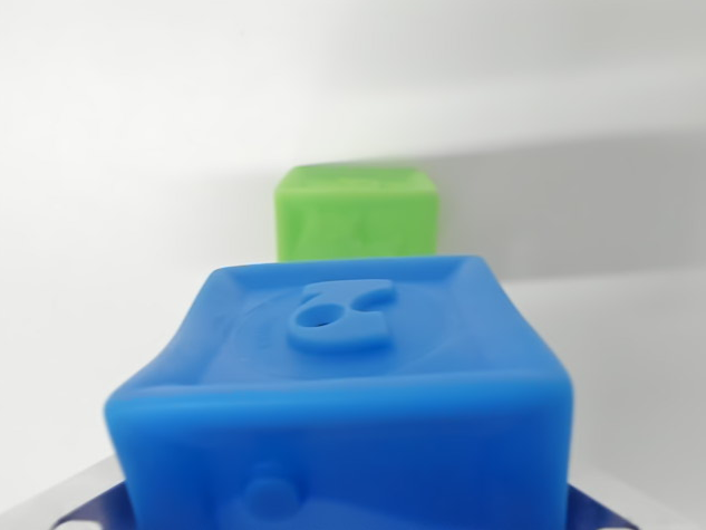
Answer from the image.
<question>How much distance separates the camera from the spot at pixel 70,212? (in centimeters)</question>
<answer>23.7</answer>
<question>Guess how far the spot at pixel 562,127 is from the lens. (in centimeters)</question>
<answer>22.4</answer>
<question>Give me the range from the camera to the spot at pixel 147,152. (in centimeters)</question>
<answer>23.0</answer>
